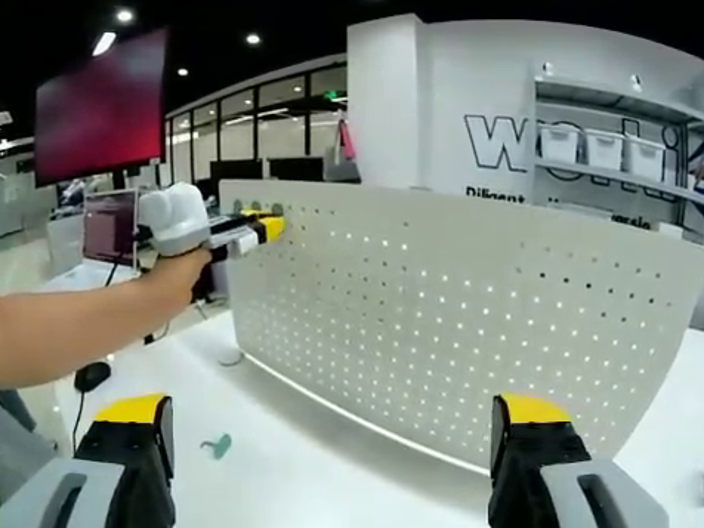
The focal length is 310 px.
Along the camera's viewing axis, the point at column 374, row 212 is 0.36 meters out.
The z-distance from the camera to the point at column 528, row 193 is 2.27 meters.
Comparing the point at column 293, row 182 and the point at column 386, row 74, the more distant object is the point at column 386, row 74.
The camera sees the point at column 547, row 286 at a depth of 0.26 meters.
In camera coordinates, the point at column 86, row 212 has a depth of 0.77 meters.
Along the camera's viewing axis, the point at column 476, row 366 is 0.33 meters out.
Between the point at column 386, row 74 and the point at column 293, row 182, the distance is 2.52 meters.
